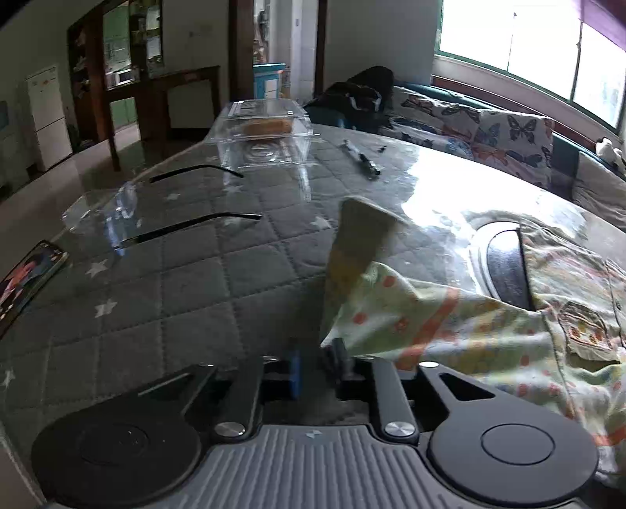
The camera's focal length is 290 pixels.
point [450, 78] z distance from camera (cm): 184.1
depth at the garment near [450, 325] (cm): 18.9
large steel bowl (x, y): can't see any large steel bowl
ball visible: nope
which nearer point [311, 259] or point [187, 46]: point [311, 259]
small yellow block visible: nope
